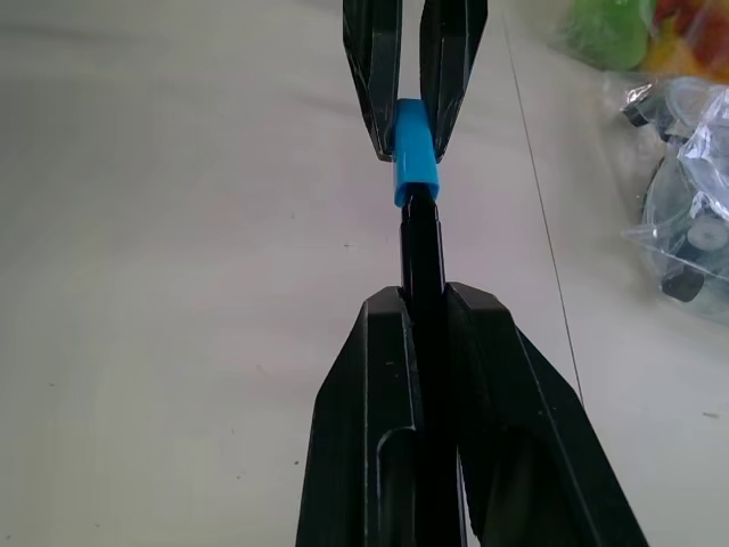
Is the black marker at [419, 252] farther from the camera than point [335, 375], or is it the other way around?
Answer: the black marker at [419, 252]
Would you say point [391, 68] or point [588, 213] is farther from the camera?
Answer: point [588, 213]
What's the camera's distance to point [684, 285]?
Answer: 321 mm
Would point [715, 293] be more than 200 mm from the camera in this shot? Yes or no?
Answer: yes
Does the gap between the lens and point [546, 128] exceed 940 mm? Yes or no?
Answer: no
